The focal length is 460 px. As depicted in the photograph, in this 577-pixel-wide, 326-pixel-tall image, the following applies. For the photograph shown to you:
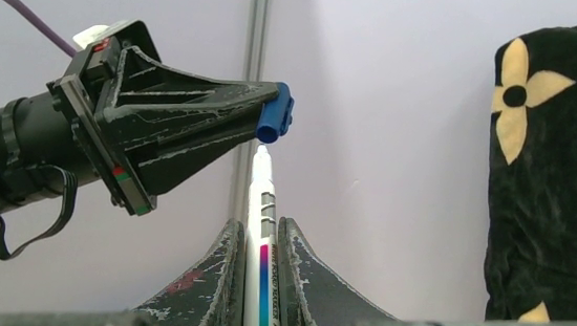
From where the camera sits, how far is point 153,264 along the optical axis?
0.870 m

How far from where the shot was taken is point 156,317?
0.069m

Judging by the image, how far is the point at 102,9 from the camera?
2.175 ft

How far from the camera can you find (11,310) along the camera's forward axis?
65.8 centimetres

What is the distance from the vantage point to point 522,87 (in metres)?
0.588

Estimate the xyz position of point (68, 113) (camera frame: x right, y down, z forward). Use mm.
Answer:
(-105, -24, 214)

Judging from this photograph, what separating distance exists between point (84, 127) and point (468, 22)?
663 millimetres

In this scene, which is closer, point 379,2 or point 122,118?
point 122,118

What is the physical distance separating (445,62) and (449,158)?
15.8cm

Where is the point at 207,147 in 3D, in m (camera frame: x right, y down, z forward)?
(-0.041, -0.008, 0.230)

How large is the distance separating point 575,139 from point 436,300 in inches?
15.89

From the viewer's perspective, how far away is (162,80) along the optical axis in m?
0.263

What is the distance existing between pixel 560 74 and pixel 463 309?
16.75 inches

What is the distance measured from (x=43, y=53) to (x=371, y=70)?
0.529 m

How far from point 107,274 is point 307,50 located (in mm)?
556

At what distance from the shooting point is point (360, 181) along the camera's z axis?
858mm

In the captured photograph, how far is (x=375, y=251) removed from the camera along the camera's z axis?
85.6 cm

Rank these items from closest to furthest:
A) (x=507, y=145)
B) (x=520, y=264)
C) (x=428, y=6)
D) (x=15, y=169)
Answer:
1. (x=15, y=169)
2. (x=520, y=264)
3. (x=507, y=145)
4. (x=428, y=6)

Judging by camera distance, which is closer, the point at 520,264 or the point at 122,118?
the point at 122,118

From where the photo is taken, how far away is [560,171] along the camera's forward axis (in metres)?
0.509

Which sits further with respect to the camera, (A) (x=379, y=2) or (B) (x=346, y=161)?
(B) (x=346, y=161)

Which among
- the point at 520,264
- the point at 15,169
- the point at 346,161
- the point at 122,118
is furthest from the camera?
the point at 346,161

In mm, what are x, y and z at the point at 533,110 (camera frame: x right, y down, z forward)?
(301, -65, 563)
